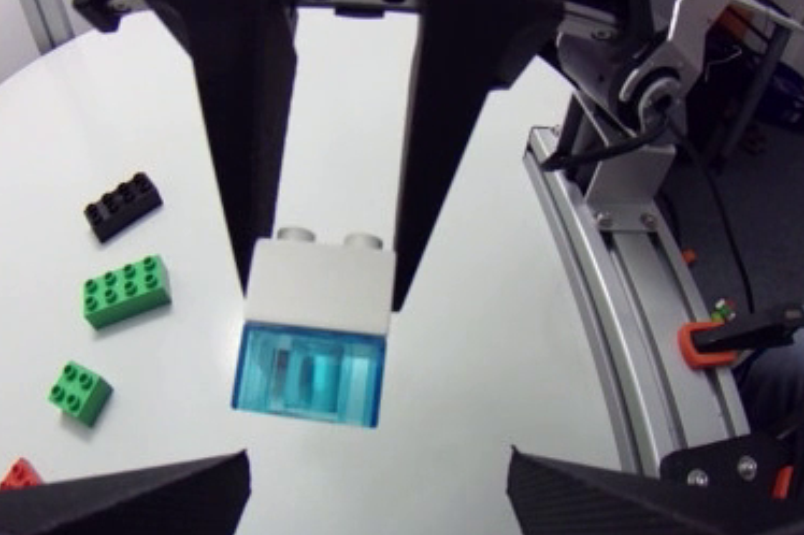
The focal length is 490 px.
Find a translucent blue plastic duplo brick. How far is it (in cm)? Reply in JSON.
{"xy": [308, 372], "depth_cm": 10.1}
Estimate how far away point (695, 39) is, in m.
0.193
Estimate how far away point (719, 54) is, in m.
1.006
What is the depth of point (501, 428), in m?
0.273
